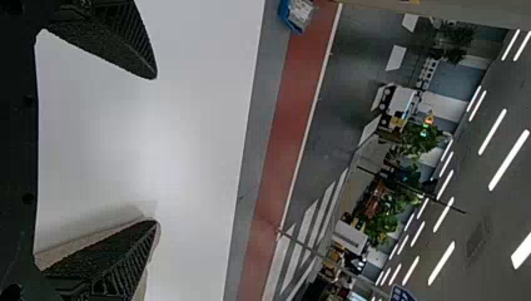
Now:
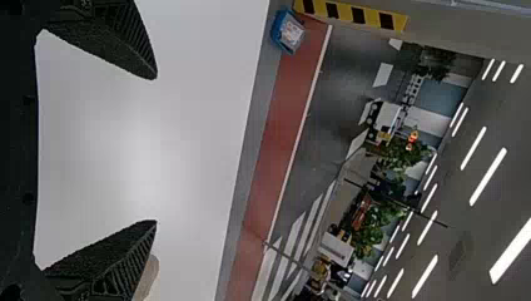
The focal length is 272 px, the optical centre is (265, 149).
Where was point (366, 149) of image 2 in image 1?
[379, 136]
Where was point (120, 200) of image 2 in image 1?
[110, 156]
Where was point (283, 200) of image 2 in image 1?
[295, 187]
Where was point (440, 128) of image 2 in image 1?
[456, 113]
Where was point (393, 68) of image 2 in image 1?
[407, 51]
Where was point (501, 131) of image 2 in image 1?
[522, 113]
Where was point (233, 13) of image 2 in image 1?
out of view
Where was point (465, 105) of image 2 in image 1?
[483, 89]
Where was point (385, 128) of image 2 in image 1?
[398, 113]
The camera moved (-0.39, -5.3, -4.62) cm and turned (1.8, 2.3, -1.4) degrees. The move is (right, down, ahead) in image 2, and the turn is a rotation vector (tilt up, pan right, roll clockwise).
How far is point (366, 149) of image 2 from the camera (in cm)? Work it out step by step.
Same point in image 1: (379, 136)
Lens distortion: small
With the camera's turn undone = (379, 136) rotated by (-1.8, -2.3, 1.4) degrees = (366, 147)
Shift in y = 147 - 149 = -2 px, too small to triangulate
Estimated depth ~ 840.2 cm
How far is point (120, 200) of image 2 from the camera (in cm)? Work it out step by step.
Same point in image 1: (110, 156)
Lens distortion: small
With the camera's turn undone = (110, 156) rotated by (-1.8, -2.3, 1.4) degrees = (95, 161)
Shift in y = 161 - 200 = -39 px
Pixels from centre = 161 - 149 = 12 px
Depth = (focal length * move down - pixels from centre * move ahead) / shift = (272 * (-5.3) - 12 * (-4.62)) / (-39) = (-1441.6 - (-55.44)) / (-39) = -1386.16 / (-39) = 35.5 cm
